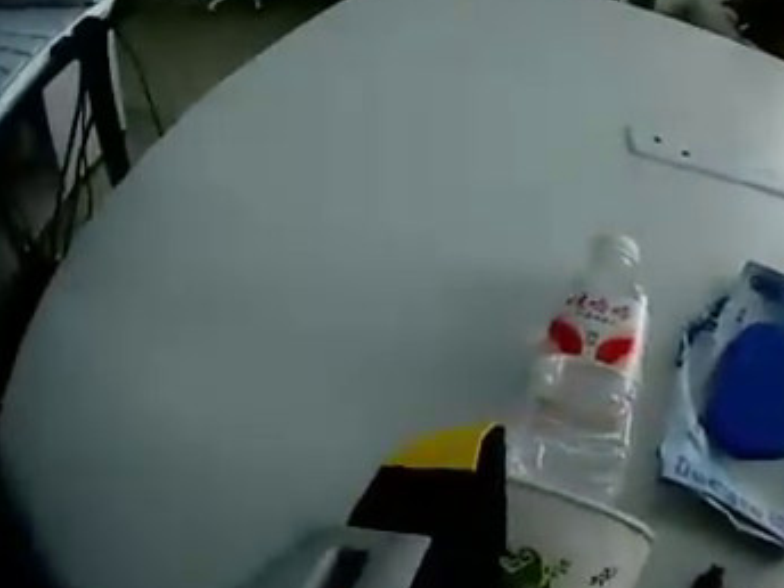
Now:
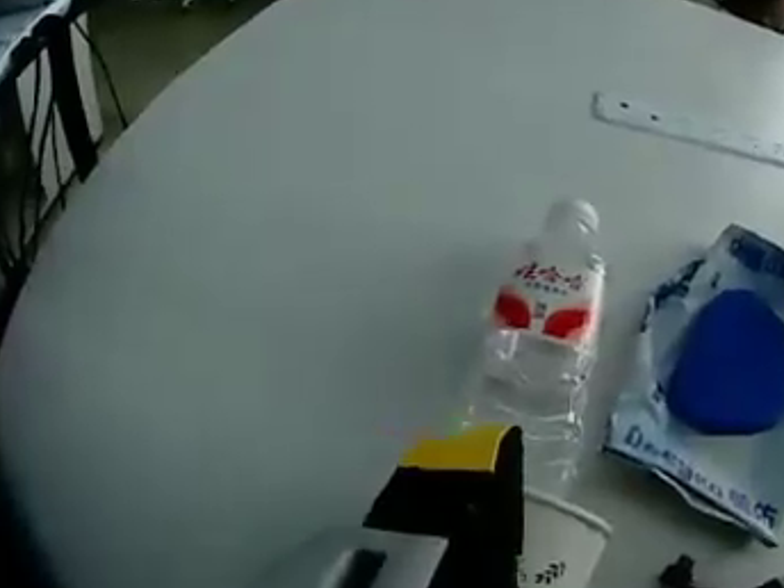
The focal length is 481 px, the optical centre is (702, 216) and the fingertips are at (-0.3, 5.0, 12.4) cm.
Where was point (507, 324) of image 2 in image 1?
[559, 350]
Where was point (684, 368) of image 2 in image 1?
[719, 398]
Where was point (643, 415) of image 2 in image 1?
[687, 446]
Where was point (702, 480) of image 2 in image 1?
[745, 504]
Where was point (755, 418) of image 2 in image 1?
out of view
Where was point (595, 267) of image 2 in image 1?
[639, 298]
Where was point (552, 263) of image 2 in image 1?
[601, 294]
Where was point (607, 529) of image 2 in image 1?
[650, 536]
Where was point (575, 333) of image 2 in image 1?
[623, 360]
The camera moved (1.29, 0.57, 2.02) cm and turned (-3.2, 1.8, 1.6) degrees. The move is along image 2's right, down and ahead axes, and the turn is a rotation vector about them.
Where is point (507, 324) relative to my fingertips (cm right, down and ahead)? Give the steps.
Same point in image 1: (559, 350)
Lens distortion: too large to triangulate
Depth ~ 19.1 cm
Right of the camera ~ -8.4 cm
Down from the camera ~ 4.6 cm
From the fingertips = (right, down, depth) - fingertips = (-8.4, 4.6, 19.1) - (-0.3, 5.0, 12.4) = (-8.1, -0.4, 6.7) cm
Between the fingers? no
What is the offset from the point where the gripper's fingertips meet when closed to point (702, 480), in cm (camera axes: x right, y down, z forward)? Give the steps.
Same point in image 1: (745, 504)
Lens distortion: too large to triangulate
Depth ~ 20.8 cm
Right of the camera ~ 0.0 cm
Down from the camera ~ 12.8 cm
From the fingertips = (right, down, depth) - fingertips = (0.0, 12.8, 20.8) - (-0.3, 5.0, 12.4) = (0.3, 7.8, 8.4) cm
Between the fingers? no
